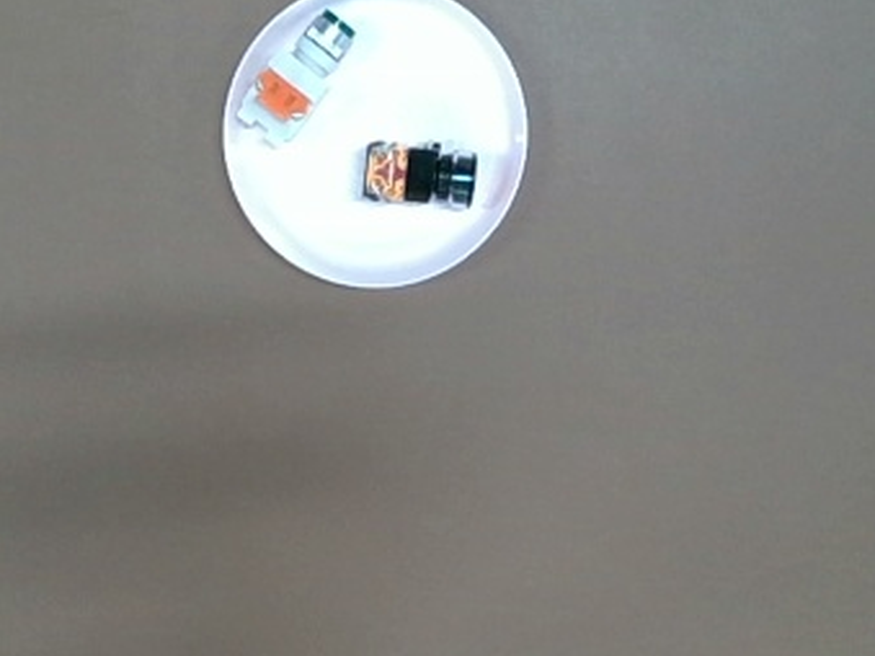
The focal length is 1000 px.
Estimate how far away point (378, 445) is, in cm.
65.9
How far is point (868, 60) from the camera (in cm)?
60.9
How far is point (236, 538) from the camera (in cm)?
67.2
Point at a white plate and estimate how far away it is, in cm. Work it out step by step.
Position in the image: (422, 78)
Edges: (267, 242), (483, 26)
Size in the image = √((483 − 267)² + (242 − 26)²) = 305 px
Physical size ≈ 18.6 cm
Depth = focal length × physical size ÷ size in the image = 1000 × 18.6 ÷ 305 = 61.0 cm
